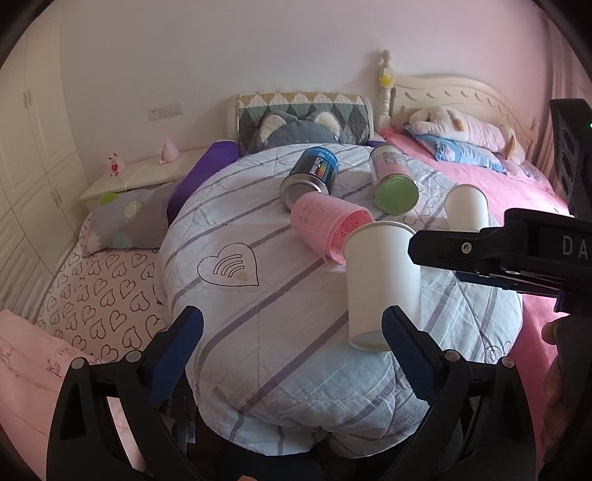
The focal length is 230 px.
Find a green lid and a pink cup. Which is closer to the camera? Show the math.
Green lid: pixel (397, 194), depth: about 28.7 cm
Pink cup: pixel (323, 219), depth: about 21.0 cm
Comparison: 21.0 < 28.7
Closer to the camera: pink cup
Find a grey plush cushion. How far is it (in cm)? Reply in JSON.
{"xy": [134, 219], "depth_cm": 85.5}
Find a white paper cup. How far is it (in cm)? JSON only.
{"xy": [383, 278], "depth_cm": 15.1}
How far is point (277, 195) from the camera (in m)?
0.342
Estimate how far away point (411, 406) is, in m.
0.128
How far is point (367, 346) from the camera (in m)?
0.153
